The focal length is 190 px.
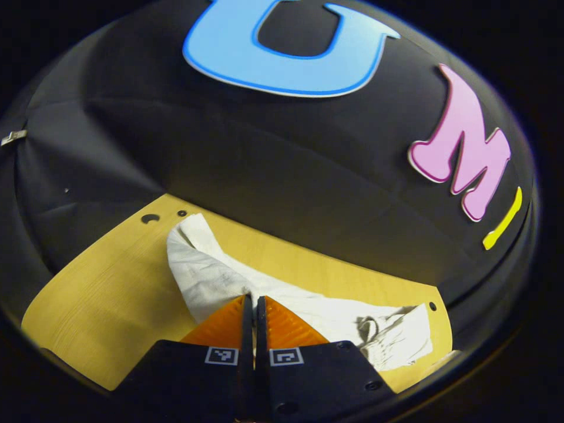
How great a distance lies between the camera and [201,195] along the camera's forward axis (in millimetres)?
417

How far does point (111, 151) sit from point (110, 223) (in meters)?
0.258

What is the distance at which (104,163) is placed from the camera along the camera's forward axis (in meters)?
0.304

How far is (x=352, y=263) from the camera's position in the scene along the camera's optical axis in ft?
1.639

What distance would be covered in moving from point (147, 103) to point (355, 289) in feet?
2.190

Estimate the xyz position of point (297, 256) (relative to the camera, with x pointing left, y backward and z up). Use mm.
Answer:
(-41, -454, -126)

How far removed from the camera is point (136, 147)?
1.035ft

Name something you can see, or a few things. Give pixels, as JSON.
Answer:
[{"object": "trousers", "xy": [209, 270]}]

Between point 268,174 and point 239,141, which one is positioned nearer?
point 239,141

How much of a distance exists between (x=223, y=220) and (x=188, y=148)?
8.89 inches

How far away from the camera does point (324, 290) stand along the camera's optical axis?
38.5cm

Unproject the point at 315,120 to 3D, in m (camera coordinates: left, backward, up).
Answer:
(-0.055, -0.248, 0.154)

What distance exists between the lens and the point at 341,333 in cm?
27.5

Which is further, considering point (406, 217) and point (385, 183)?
point (406, 217)

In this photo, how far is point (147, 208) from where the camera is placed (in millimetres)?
381

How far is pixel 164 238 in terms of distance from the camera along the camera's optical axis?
33.0 centimetres

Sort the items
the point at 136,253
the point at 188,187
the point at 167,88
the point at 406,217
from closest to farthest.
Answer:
the point at 167,88, the point at 136,253, the point at 406,217, the point at 188,187

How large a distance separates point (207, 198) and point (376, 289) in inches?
21.17
